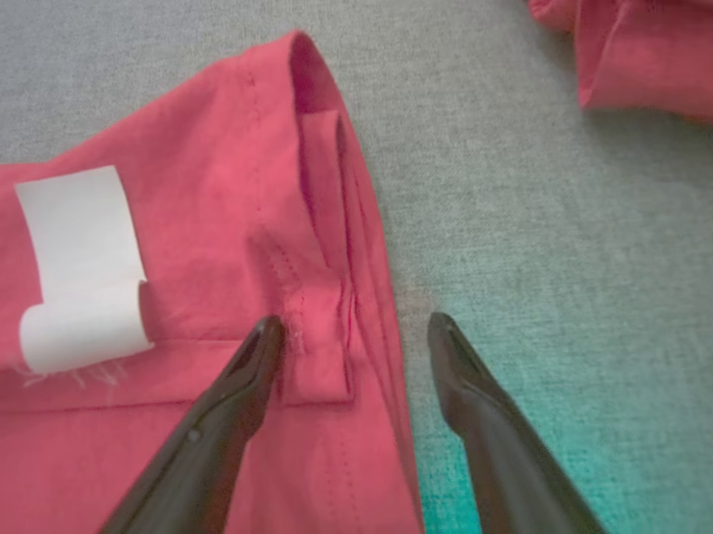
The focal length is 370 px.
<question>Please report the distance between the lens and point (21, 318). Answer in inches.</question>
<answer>3.7</answer>
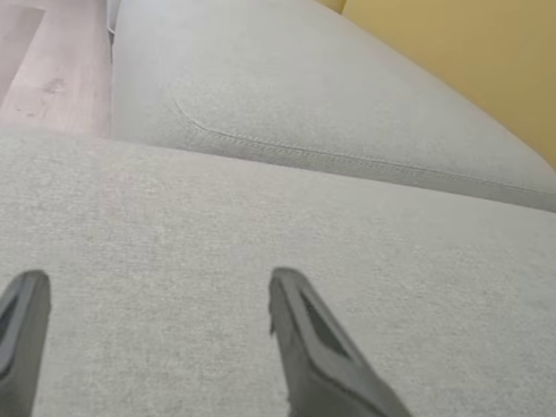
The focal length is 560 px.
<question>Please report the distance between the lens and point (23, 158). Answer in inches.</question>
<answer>13.2</answer>
